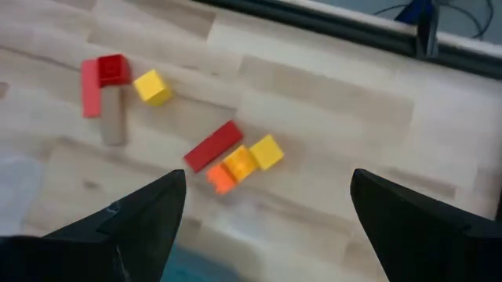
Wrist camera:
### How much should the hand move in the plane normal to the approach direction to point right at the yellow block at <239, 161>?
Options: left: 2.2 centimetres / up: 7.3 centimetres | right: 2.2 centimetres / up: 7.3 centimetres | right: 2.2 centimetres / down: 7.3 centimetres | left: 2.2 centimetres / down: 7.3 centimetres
left: 2.2 centimetres / down: 7.3 centimetres

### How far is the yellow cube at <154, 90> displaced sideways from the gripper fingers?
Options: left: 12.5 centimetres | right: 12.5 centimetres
left: 12.5 centimetres

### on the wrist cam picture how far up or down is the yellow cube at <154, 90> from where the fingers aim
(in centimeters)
Up: 0.4 centimetres

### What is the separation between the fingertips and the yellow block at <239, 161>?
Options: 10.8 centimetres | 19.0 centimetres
19.0 centimetres

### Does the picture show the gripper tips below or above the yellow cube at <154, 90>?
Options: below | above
below

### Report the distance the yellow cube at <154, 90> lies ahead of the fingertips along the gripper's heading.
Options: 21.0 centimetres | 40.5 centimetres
21.0 centimetres

